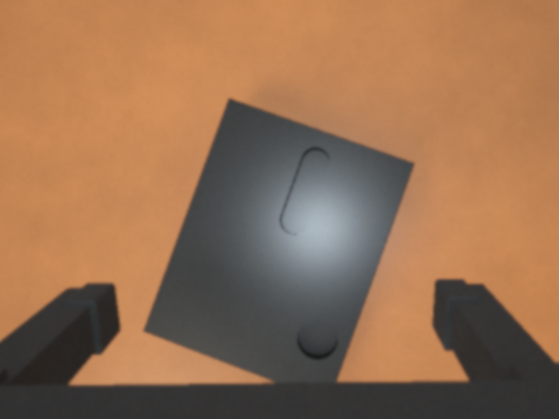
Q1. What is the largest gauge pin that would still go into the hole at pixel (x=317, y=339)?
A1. 1.9cm

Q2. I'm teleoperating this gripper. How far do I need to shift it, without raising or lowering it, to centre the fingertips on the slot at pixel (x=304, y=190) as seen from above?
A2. 4.4cm

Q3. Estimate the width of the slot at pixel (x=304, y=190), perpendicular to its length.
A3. 1.4cm

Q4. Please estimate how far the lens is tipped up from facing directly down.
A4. 7 deg

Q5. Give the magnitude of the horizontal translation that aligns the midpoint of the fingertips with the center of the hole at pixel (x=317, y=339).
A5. 3.0cm

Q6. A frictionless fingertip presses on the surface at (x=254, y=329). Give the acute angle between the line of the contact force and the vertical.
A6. 0 deg

